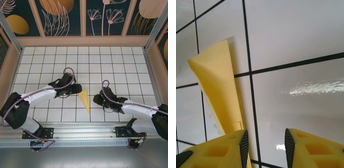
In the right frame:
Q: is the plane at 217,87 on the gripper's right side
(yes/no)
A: no
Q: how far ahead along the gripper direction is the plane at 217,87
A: approx. 9.2cm
